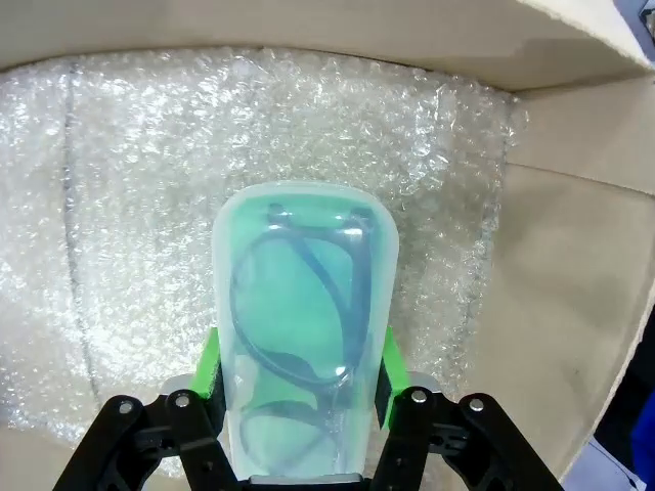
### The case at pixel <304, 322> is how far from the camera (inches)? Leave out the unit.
4.7

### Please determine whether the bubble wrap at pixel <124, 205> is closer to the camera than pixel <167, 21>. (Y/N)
N.

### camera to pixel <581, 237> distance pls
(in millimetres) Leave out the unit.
116

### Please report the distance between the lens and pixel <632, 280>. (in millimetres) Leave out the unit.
94

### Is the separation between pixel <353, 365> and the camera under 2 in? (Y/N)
N.

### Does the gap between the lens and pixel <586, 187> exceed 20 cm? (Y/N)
N.

